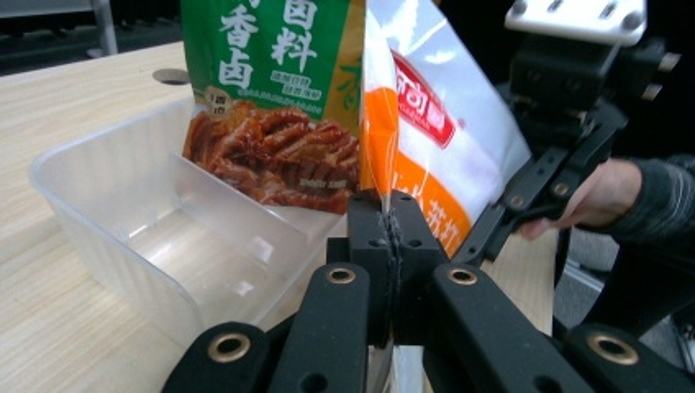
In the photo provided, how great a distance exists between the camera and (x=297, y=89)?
25.5 cm

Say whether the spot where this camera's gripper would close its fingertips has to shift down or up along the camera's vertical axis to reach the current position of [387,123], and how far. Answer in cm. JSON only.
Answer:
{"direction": "up", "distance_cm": 2.9}

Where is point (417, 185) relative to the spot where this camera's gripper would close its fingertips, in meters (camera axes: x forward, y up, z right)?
(0.016, 0.011, 0.016)

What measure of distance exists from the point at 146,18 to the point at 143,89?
206.1 centimetres

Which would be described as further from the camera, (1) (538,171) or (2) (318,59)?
(2) (318,59)

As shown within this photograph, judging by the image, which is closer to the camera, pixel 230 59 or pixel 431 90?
pixel 431 90

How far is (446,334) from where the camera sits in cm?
7.1

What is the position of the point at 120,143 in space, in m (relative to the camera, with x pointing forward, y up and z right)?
(0.231, 0.035, -0.148)

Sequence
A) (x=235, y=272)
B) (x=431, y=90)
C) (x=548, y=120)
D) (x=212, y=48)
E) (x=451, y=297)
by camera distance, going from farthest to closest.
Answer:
(x=235, y=272) > (x=212, y=48) > (x=548, y=120) > (x=431, y=90) > (x=451, y=297)

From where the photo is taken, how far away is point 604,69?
0.549ft

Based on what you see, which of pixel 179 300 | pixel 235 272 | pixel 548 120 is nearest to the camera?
pixel 179 300

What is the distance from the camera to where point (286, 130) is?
0.898 ft

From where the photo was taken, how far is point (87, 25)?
1.826 m

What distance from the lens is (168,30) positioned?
214.4 cm

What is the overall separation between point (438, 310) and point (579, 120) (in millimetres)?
173

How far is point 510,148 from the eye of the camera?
0.179 meters

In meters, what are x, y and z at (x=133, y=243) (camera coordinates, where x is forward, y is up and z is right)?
(0.269, -0.035, -0.163)

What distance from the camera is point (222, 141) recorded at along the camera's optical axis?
27.3cm

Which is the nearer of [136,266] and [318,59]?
[136,266]

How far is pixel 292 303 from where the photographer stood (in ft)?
0.883

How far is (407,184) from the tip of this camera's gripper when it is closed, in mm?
19

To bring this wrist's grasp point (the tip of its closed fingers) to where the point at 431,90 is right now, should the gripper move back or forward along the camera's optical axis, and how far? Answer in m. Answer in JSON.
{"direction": "forward", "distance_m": 0.021}

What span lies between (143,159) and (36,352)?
0.428 ft

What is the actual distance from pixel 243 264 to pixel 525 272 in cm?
27.5

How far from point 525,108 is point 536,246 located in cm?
24.7

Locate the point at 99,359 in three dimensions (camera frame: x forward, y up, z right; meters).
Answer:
(0.208, -0.096, -0.147)

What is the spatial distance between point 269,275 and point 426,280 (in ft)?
0.720
